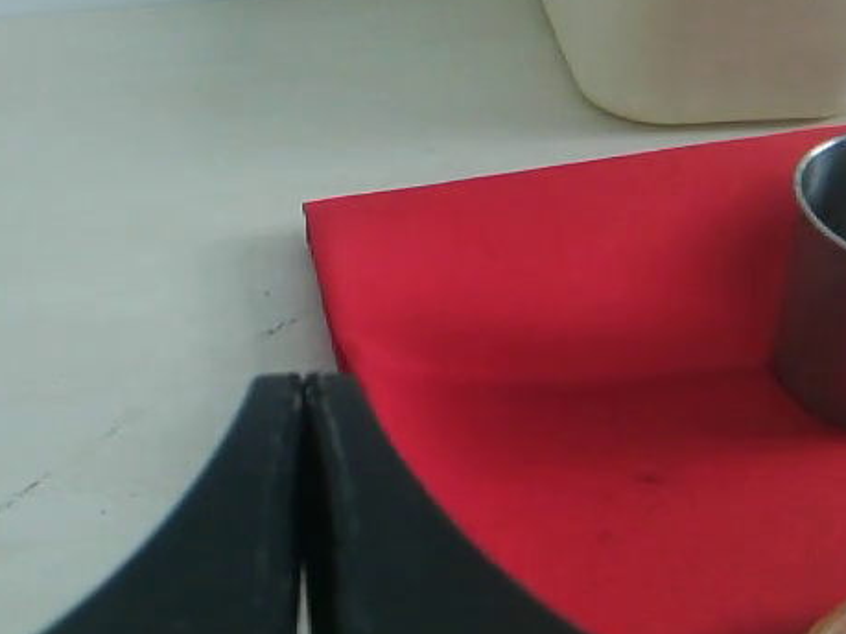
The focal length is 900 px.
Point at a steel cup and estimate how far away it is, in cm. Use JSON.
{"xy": [841, 277], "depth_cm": 28.1}
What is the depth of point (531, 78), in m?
0.537
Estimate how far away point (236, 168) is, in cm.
48.7
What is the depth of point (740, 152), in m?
0.381
